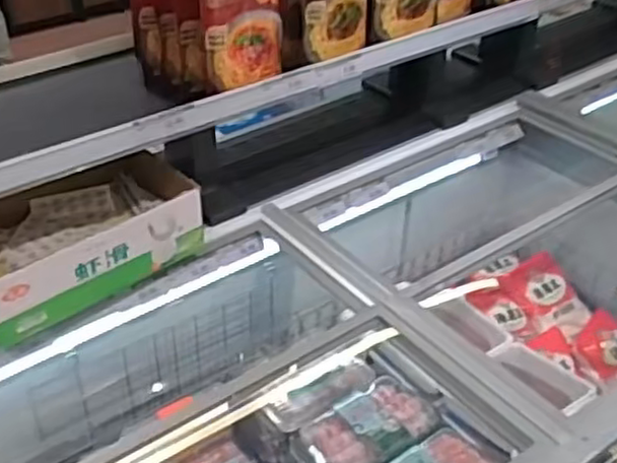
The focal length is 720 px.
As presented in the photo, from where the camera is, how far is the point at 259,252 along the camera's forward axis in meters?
1.295

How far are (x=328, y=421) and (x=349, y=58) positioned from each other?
2.073 feet

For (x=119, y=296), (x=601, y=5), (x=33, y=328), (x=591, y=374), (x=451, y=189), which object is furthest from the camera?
(x=601, y=5)

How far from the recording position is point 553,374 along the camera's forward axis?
136.3 centimetres

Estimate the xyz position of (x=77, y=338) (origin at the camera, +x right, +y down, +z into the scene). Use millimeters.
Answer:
(-376, 175, 1154)

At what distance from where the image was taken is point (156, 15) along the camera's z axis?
1.109 m

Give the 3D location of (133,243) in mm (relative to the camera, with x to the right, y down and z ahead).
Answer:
(-271, 18, 1103)

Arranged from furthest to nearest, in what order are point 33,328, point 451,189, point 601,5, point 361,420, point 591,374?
point 601,5, point 451,189, point 591,374, point 361,420, point 33,328

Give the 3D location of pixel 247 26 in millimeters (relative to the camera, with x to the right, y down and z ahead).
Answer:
(-93, -310, 1091)

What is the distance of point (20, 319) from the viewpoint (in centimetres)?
101.1

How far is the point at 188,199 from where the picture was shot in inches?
44.58

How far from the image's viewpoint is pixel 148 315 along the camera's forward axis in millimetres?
1216

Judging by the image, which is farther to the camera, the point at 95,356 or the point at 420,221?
the point at 420,221

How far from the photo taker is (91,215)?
1204 millimetres

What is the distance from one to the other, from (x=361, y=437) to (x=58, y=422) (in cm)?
51.4

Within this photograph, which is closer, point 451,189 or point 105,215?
point 105,215

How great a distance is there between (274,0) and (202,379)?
69.6 cm

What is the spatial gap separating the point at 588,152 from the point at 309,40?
0.709m

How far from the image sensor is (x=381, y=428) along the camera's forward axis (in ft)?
4.158

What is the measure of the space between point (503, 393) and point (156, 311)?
569mm

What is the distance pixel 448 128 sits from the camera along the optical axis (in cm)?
155.8

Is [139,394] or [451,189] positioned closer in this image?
[139,394]

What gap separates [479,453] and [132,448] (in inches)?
23.88
